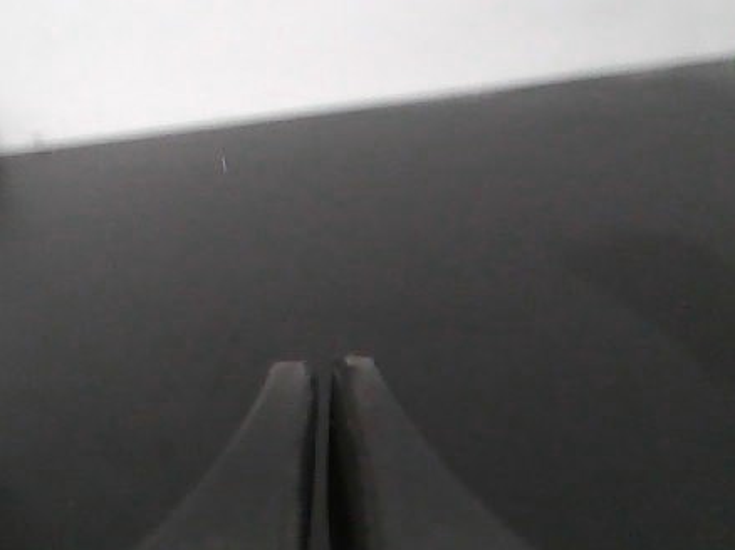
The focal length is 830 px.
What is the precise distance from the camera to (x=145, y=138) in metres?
0.866

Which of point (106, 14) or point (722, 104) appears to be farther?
point (106, 14)

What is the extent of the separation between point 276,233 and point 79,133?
14.63 inches

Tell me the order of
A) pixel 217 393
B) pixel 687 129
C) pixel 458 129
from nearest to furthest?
pixel 217 393
pixel 687 129
pixel 458 129

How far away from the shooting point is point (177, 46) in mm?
823

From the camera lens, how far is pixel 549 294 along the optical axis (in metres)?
0.491

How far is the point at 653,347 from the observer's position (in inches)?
17.07

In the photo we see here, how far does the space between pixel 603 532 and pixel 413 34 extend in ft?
1.966

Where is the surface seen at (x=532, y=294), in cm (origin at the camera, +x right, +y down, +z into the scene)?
(9.6, 1.1, 49.3)

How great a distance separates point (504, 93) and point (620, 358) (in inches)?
18.61

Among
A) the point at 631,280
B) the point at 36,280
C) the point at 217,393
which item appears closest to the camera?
the point at 217,393

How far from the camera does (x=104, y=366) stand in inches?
18.98

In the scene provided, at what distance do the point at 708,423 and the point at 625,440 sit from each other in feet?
0.125

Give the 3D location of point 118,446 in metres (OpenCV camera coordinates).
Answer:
(-0.124, 0.086, 0.414)

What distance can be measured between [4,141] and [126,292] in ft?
1.362

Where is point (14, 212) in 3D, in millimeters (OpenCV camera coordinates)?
(-318, -56, 727)

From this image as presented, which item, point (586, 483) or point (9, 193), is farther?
point (9, 193)

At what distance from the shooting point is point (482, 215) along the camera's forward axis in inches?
23.54

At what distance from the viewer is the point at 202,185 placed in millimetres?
724

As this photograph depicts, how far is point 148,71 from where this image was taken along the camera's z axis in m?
0.835

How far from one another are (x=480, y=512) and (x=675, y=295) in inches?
16.64

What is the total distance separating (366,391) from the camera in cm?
10.7
